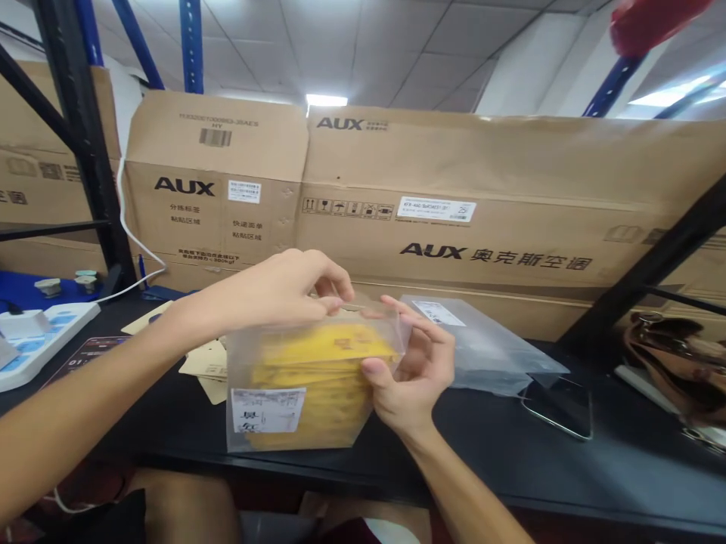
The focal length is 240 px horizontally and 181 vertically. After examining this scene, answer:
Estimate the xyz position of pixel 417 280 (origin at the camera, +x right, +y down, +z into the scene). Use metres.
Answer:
(0.112, 0.024, 0.574)

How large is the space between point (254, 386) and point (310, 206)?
1.397 feet

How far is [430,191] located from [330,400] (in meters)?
0.488

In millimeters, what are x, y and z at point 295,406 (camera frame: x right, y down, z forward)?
(-60, 158, 203)

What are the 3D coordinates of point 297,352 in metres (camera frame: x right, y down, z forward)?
(-0.055, 0.089, 0.192)

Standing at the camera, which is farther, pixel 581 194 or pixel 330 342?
pixel 581 194

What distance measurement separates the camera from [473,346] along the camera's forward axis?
0.506m

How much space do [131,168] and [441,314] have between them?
2.378 ft

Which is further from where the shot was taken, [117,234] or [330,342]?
[117,234]

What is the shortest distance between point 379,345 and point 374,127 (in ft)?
1.612

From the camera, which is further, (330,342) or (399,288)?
(399,288)

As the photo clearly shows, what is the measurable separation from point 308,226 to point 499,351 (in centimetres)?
46.1

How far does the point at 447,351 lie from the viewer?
0.232 m

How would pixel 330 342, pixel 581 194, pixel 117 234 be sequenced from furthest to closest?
pixel 581 194, pixel 117 234, pixel 330 342

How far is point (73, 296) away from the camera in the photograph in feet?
1.374

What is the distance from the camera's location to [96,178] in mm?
353

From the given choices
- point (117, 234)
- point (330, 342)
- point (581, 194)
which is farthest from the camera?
point (581, 194)

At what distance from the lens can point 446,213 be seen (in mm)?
527

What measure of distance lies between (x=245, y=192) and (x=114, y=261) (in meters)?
0.396

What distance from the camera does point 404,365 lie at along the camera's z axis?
0.265 m

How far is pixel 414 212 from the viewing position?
0.512 meters

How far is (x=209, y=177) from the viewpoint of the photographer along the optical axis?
415 millimetres

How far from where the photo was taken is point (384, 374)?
7.85 inches
